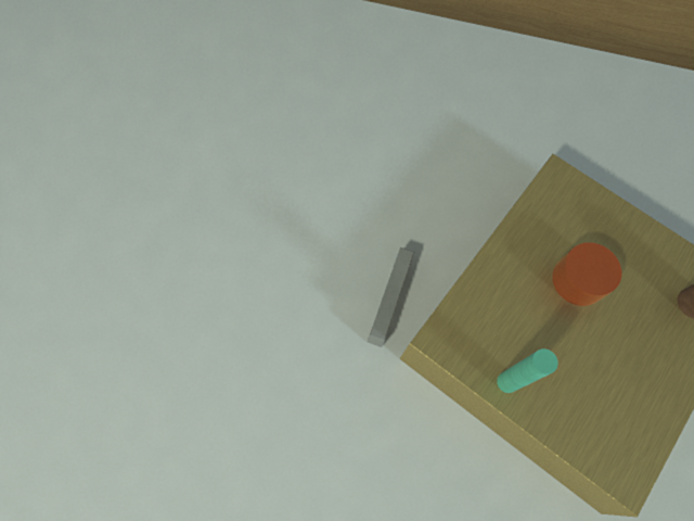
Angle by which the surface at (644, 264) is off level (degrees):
0
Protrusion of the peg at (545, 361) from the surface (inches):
2.5
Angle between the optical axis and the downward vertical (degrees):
22
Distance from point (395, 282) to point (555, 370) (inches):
4.8
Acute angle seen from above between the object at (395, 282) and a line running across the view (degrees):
70
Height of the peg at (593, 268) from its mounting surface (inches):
0.9
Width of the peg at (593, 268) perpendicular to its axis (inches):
1.4
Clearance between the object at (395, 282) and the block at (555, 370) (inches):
0.6
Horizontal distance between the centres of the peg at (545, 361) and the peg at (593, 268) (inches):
3.5
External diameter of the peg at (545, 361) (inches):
0.5
